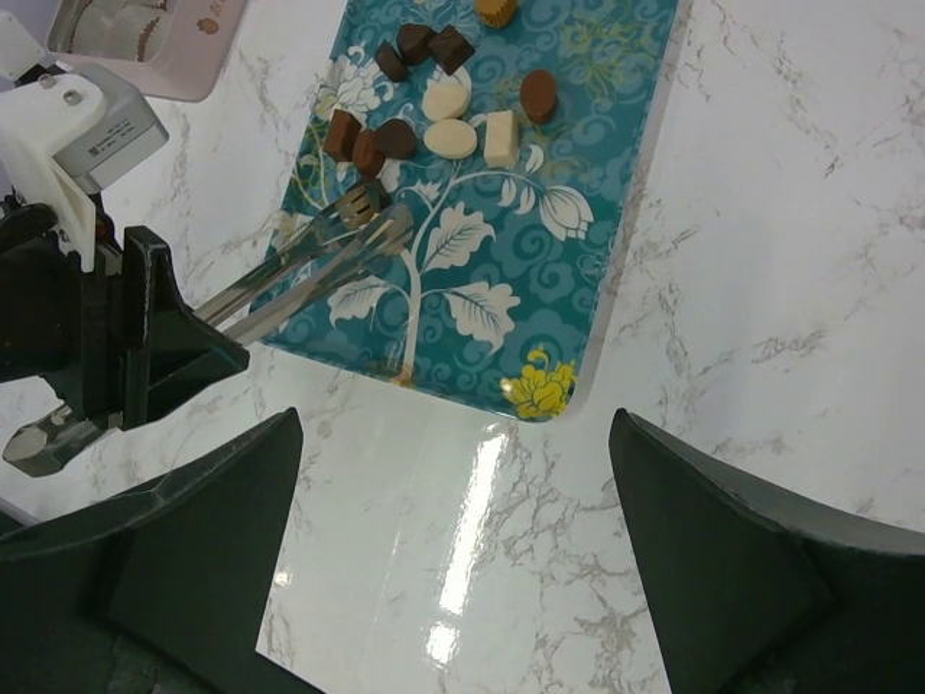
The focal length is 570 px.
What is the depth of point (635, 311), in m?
0.348
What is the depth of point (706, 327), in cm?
33.1
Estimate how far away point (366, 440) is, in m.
0.404
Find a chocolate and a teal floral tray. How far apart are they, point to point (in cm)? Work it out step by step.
Chocolate: at (451, 138), depth: about 39.7 cm
Teal floral tray: at (578, 217), depth: about 36.9 cm
Gap across the image: about 10.4 cm
Depth gap = 39.7 - 36.9 = 2.8 cm
Distance = sqrt(gap across the image^2 + depth gap^2) = sqrt(10.4^2 + 2.8^2) = 10.8 cm
